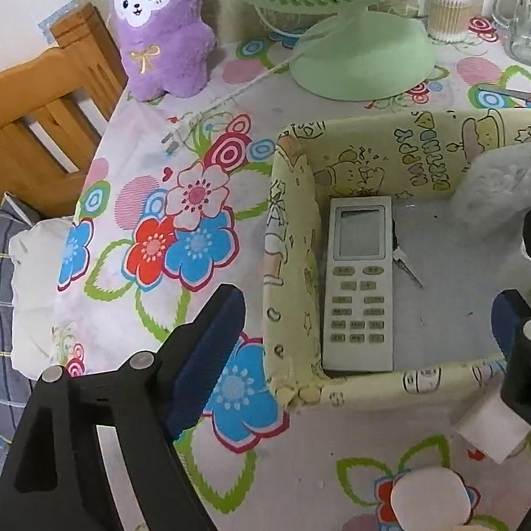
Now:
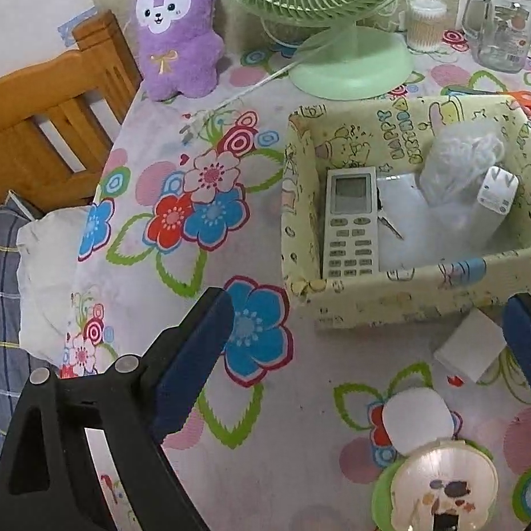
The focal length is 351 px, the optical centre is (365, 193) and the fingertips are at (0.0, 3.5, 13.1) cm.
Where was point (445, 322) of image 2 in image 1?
[470, 396]
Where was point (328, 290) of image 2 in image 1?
[324, 403]
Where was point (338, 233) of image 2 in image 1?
[343, 285]
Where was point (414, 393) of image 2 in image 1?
[429, 474]
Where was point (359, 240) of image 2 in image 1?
[369, 296]
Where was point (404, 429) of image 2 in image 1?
[415, 514]
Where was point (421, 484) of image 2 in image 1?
out of view
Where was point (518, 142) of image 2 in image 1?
out of view
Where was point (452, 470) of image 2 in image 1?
out of view
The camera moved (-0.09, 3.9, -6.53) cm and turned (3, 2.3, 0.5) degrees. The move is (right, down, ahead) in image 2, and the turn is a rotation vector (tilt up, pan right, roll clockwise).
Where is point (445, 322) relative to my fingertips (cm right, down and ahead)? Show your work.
Same point in image 1: (470, 396)
Lens distortion: too large to triangulate
Depth ≈ 26.8 cm
Right of the camera ≈ 6.5 cm
Down from the camera ≈ 10.5 cm
From the fingertips = (right, down, depth) − fingertips = (6.5, 10.5, 26.8) − (0.0, 3.5, 13.1) = (6.5, 7.0, 13.7) cm
Would the fingertips close on that exact spot? no
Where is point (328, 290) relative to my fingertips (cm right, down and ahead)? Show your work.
Same point in image 1: (324, 403)
Lens distortion: too large to triangulate
Depth ≈ 18.3 cm
Right of the camera ≈ -2.0 cm
Down from the camera ≈ 5.2 cm
From the fingertips = (right, down, depth) − fingertips = (-2.0, 5.2, 18.3) − (0.0, 3.5, 13.1) = (-2.0, 1.7, 5.2) cm
Would the fingertips close on that exact spot? no
